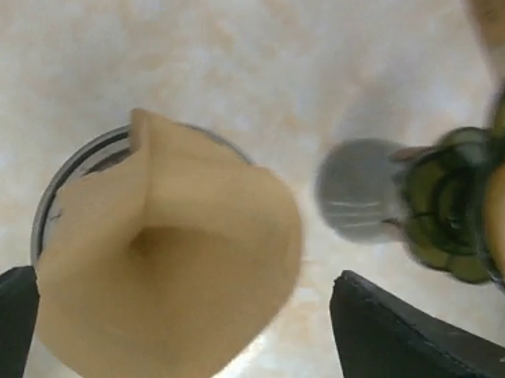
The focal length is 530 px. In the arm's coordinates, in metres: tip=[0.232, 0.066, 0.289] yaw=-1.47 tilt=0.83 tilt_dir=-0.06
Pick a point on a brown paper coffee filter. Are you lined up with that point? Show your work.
Brown paper coffee filter: pixel (168, 263)
Spot straight below the gripper: (138, 238)
Error right in the picture ≈ 0.015 m
Error up in the picture ≈ -0.013 m
Picture right, in the arm's axes = (cos(yaw), sin(yaw)) = (cos(-1.47), sin(-1.47)) = (0.101, -0.995)
Picture up, in the arm's axes = (-sin(yaw), cos(yaw)) = (0.995, 0.101)
Move = error right × picture right + error up × picture up = 0.015 × (0.101, -0.995) + (-0.013) × (0.995, 0.101) = (-0.011, -0.016) m
New position = tip + move = (0.232, 0.066) + (-0.011, -0.016) = (0.221, 0.050) m
Distance to move = √((-0.011)² + (-0.016)²) = 0.019 m
Lined up (within 0.02 m)? 0.019 < 0.02, so yes
